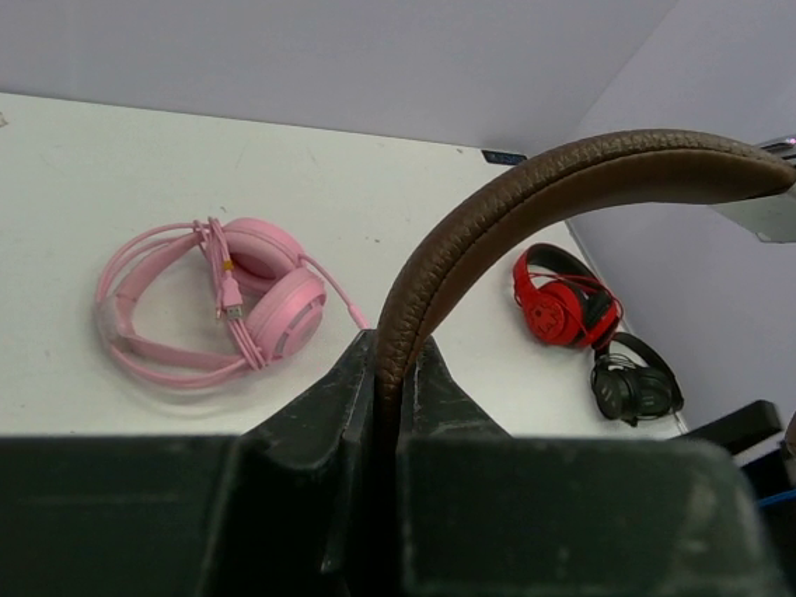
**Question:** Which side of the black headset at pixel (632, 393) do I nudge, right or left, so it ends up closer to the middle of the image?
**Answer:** right

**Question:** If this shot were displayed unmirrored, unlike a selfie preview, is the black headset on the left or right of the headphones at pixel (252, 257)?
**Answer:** right

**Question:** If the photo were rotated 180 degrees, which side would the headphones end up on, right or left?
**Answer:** right

